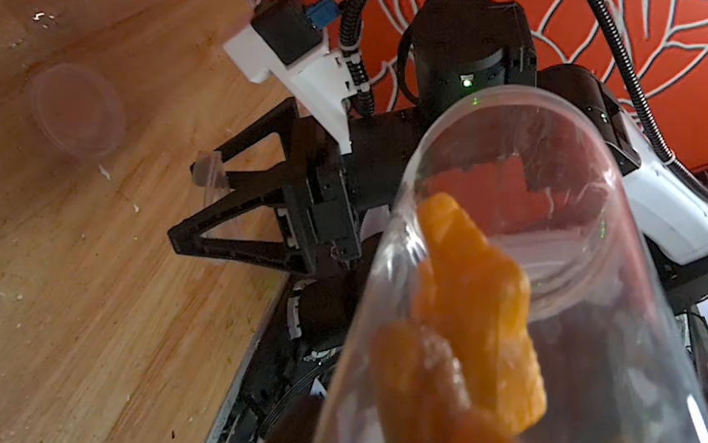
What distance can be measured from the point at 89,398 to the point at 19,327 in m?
0.059

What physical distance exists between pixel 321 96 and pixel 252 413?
28.5cm

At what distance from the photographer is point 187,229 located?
0.375 metres

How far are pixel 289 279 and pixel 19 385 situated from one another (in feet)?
0.855

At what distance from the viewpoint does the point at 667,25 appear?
636mm

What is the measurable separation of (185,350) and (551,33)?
52.6cm

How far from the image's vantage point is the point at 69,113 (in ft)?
1.469

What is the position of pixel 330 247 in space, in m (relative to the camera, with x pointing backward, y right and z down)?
(-0.394, -0.011, 0.014)

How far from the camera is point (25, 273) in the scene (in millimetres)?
404

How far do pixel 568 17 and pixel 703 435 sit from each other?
680 millimetres

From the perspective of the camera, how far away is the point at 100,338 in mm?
436

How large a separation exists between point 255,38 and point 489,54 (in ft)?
0.456

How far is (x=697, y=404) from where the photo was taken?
92 mm

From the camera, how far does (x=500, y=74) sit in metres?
0.327

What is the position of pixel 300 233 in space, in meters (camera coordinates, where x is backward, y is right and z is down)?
(-0.376, -0.029, 0.004)

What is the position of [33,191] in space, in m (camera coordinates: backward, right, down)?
(-0.416, -0.190, -0.023)

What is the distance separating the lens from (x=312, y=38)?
1.119 ft

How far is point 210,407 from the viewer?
0.500 meters
